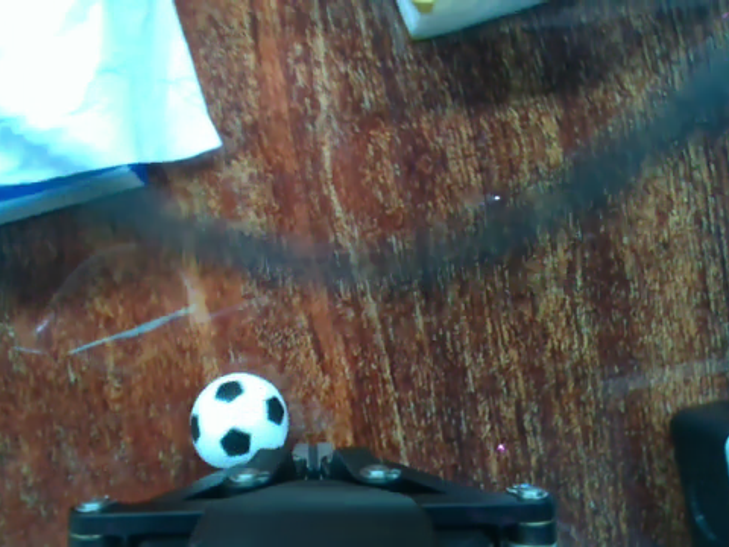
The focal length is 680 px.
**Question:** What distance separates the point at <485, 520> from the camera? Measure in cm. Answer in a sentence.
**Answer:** In camera coordinates, the point at <485, 520> has a depth of 11.6 cm.

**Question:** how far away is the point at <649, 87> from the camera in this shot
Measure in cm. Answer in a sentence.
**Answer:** Measured from the camera, the point at <649, 87> is 28.6 cm away.

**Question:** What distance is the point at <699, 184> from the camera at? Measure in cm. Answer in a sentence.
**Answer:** Relative to the camera, the point at <699, 184> sits at a depth of 28.9 cm.

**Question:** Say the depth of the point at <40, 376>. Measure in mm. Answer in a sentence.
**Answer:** From where the picture was taken, the point at <40, 376> is about 259 mm away.

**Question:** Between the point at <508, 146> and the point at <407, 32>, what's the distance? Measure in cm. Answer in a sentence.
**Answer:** The real-world distance between the point at <508, 146> and the point at <407, 32> is approximately 6.0 cm.

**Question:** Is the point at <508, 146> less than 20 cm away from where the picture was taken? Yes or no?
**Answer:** no

